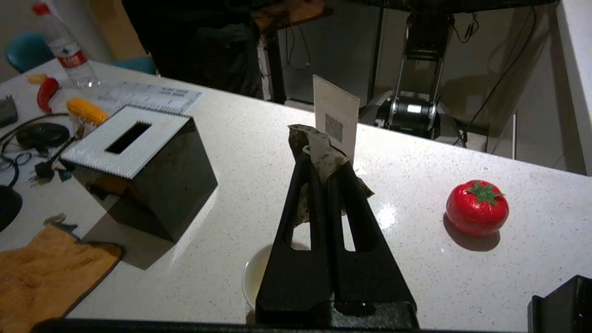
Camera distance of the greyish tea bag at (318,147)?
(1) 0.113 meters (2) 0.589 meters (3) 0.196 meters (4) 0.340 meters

1

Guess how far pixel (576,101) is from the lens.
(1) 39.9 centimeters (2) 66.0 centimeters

2

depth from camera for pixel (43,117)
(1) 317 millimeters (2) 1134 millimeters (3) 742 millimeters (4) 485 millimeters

3

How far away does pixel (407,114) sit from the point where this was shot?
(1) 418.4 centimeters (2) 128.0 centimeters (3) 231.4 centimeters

2

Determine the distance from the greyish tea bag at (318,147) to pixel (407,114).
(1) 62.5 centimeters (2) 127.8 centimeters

2

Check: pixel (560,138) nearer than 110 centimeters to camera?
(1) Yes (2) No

1

